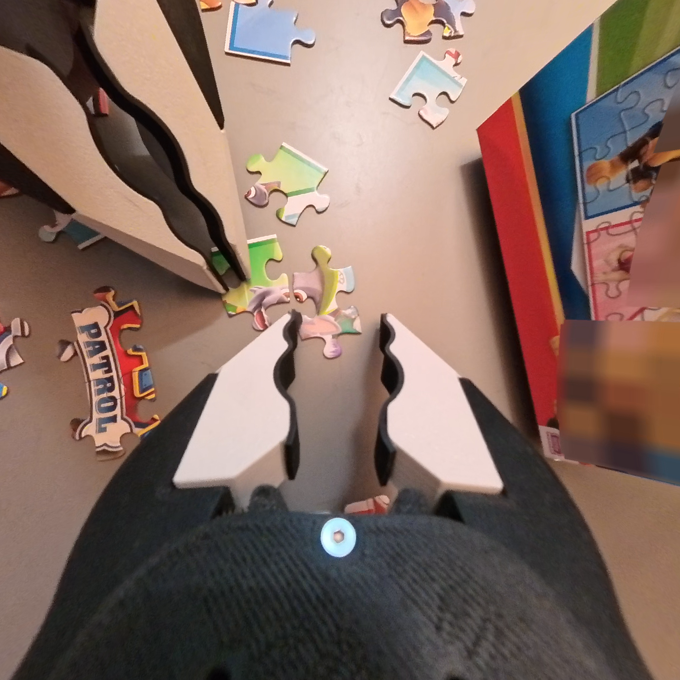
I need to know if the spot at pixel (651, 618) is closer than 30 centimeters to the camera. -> Yes
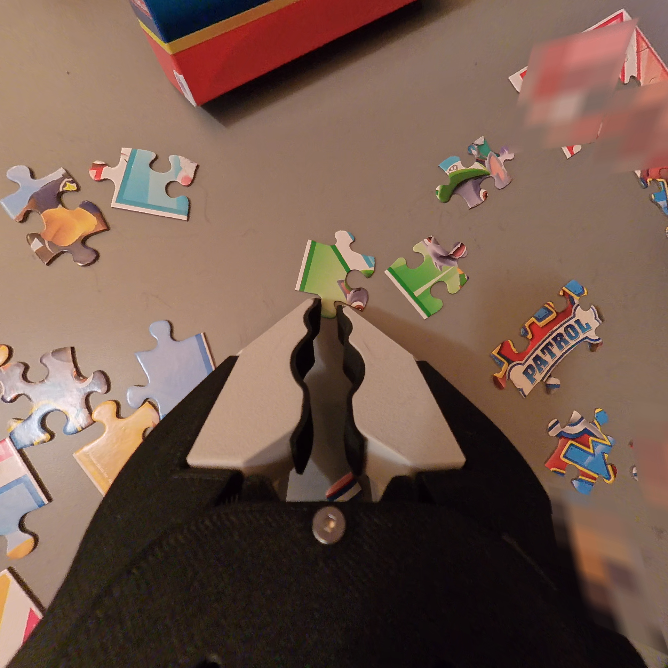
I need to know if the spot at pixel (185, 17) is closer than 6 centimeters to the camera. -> No
